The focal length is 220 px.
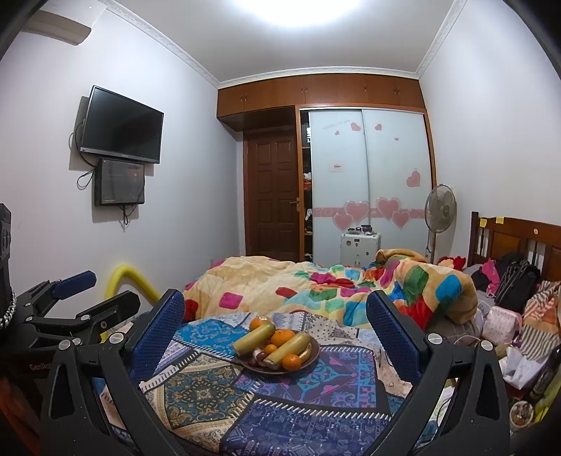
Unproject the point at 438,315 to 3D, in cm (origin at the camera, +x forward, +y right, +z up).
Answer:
(53.5, 55.4, -27.9)

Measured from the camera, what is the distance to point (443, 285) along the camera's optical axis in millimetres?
549

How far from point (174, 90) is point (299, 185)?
5.325 feet

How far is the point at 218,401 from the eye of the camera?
0.292m

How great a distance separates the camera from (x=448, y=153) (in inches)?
57.73

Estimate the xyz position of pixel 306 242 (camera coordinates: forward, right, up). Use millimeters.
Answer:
(2364, 350, -105)

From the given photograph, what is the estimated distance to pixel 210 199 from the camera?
2387 millimetres

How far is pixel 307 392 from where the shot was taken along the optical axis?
0.319 meters

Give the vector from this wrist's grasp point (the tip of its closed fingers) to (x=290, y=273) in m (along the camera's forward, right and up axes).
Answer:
(1.007, 0.087, -0.180)

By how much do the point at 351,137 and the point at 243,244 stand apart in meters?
2.068

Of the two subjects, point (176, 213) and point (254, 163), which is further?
point (254, 163)

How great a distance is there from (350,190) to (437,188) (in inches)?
36.62

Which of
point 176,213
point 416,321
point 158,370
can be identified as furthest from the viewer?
point 176,213

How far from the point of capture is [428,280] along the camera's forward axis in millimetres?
623

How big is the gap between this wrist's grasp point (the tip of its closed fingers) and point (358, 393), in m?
0.343

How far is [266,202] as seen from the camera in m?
3.003

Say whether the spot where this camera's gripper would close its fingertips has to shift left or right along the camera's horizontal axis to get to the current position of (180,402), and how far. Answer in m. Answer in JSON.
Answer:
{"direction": "left", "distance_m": 0.169}

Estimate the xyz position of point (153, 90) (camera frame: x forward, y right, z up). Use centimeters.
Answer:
(130.4, -100.6, 117.7)

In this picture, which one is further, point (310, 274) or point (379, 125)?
point (379, 125)

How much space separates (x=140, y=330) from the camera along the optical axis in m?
0.075

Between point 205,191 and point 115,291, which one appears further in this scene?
point 205,191

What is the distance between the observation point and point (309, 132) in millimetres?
2203

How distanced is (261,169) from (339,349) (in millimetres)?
2799

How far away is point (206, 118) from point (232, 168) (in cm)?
88.5

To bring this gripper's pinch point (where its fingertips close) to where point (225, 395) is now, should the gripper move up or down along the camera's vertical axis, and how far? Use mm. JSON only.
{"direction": "down", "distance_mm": 264}

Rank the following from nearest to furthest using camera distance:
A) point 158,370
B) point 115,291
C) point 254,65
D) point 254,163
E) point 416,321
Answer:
point 158,370 → point 416,321 → point 115,291 → point 254,65 → point 254,163

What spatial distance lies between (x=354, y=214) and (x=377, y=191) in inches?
13.76
